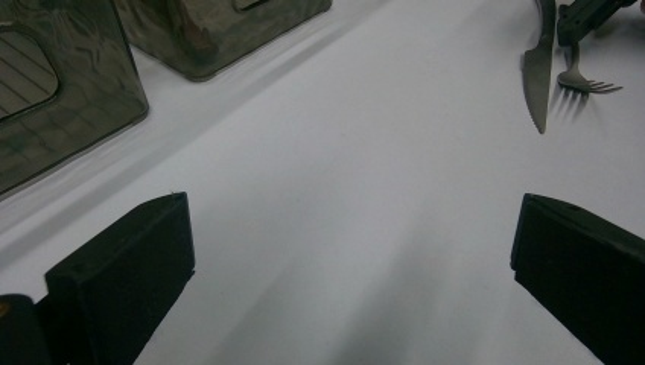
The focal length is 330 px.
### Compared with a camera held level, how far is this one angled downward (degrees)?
Roughly 52 degrees

